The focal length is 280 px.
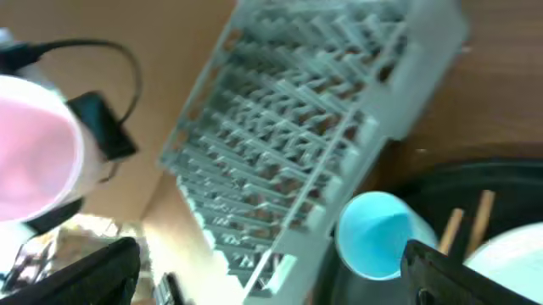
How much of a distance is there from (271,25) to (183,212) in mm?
511

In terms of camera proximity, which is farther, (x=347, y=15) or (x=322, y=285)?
(x=347, y=15)

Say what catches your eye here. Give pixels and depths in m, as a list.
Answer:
- blue cup (378, 233): 0.303 m
- rack (296, 127): 0.475 m

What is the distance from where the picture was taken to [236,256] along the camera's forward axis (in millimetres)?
423

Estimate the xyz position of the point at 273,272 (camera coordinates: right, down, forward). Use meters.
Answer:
(0.006, 0.152, 0.345)

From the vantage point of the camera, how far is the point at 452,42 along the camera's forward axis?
33.4cm

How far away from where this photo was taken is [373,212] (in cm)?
28.5

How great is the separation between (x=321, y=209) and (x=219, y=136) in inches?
16.07

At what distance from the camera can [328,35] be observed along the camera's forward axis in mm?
490

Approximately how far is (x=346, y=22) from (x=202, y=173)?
16.46 inches

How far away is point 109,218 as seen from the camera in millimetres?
881

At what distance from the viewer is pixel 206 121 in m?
0.696

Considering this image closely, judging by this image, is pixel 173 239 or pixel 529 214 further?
pixel 173 239

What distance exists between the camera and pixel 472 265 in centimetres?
24.2

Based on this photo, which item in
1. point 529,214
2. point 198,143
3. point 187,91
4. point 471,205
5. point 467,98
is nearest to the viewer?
point 529,214

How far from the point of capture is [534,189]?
243mm

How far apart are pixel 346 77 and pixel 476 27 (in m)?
0.167

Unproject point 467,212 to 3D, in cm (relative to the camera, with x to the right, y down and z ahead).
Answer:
(19.9, 6.1, 27.3)
